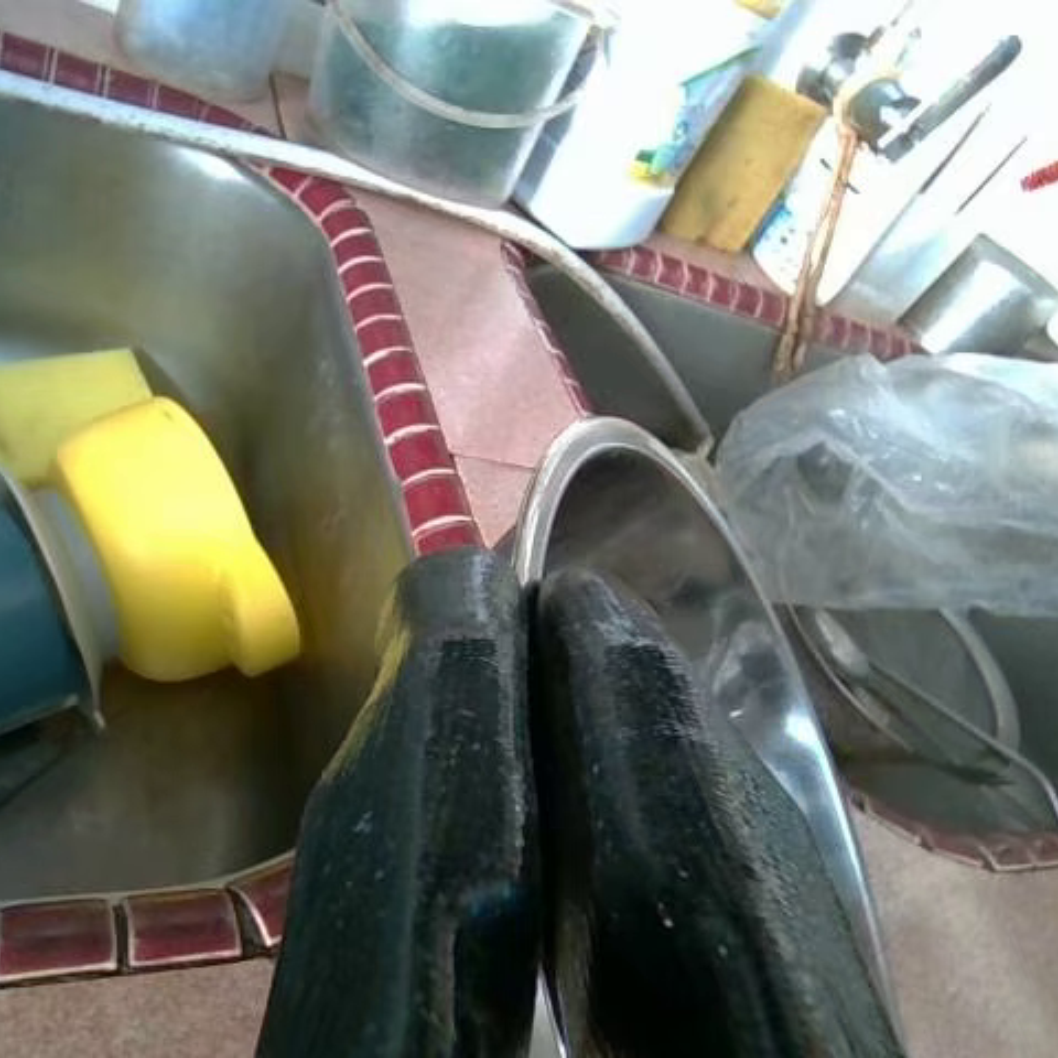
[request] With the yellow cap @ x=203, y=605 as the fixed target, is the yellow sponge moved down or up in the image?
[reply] down
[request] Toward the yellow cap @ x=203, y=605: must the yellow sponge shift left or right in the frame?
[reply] right
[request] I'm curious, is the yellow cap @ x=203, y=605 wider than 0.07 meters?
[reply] no
